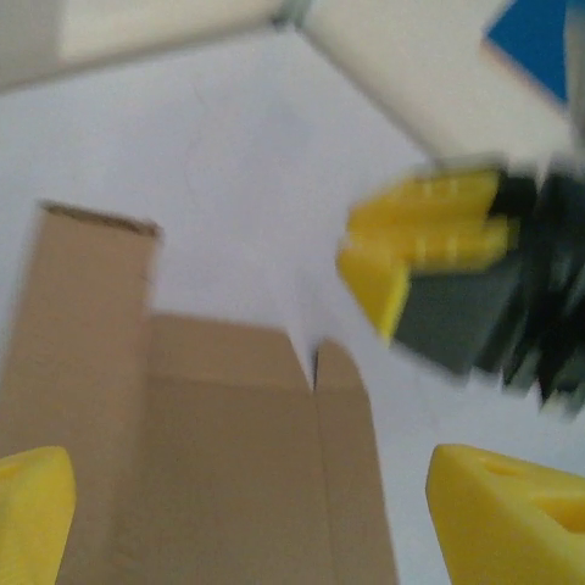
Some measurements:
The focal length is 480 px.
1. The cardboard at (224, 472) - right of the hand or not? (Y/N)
N
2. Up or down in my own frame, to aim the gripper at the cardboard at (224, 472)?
down
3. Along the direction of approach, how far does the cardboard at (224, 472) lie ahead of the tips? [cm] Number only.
17.4
